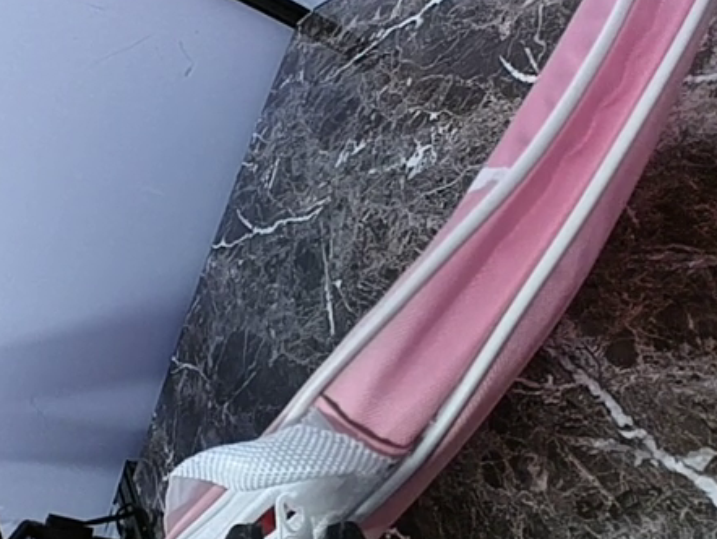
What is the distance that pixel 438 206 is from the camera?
1.172 ft

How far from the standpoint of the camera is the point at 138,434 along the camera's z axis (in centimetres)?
73.8

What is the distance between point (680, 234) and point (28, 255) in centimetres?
71.0

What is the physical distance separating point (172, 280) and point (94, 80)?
299mm

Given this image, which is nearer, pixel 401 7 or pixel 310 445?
pixel 310 445

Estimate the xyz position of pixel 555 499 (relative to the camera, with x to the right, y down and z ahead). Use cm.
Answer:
(8.8, 9.9, 22.0)

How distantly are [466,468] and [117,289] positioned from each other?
584mm

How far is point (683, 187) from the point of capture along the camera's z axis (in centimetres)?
21.6

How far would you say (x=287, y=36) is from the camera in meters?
0.793

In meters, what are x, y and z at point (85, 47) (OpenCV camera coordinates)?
(-0.363, -0.302, 0.645)

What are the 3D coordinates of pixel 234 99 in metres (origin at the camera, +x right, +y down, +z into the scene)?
(-0.176, -0.245, 0.763)

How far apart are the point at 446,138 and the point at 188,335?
17.96 inches

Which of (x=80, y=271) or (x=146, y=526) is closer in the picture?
(x=146, y=526)

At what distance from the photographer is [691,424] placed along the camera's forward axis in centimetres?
18.3

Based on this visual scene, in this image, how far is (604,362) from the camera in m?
0.226

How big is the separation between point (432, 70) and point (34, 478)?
2.404ft

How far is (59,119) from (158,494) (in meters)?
0.501

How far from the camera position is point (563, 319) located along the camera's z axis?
25.1 cm

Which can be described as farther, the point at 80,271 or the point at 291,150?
the point at 80,271

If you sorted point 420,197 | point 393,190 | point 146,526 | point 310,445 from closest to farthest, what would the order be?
point 310,445, point 420,197, point 393,190, point 146,526

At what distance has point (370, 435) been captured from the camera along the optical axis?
0.312ft

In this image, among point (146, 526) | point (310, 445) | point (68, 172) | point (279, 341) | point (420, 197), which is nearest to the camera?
point (310, 445)

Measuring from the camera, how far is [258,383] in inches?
19.03
